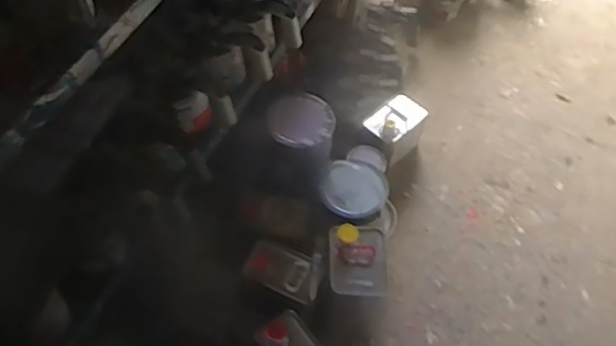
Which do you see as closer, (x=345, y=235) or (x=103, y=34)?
(x=103, y=34)

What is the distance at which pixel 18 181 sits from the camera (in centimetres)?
98.1

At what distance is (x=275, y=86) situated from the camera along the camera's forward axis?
6.000ft

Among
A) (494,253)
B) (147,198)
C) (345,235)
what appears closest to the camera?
(147,198)

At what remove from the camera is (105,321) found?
4.375 ft

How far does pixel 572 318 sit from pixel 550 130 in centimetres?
54.2

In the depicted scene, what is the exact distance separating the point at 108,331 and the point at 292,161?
0.576 m

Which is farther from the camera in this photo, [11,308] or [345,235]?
[345,235]

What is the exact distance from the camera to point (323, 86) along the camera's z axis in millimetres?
2104

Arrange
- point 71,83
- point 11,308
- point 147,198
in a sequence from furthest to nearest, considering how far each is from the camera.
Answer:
point 147,198, point 11,308, point 71,83

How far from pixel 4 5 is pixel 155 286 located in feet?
2.713

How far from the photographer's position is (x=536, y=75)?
2070 millimetres

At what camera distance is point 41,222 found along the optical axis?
949 mm

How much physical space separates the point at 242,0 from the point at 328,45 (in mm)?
863

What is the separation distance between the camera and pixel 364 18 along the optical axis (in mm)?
2017

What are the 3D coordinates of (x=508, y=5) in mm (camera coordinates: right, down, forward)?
(679, -586, 2168)

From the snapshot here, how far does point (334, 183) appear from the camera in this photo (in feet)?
4.801

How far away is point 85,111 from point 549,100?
146.0cm

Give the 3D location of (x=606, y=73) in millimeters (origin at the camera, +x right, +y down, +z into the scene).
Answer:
(870, -301, 1911)

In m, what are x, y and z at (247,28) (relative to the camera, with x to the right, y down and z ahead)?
(-0.127, -0.296, 1.202)

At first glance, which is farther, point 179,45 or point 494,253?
point 494,253

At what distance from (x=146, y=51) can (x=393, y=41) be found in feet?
3.734

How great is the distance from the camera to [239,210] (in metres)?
1.439
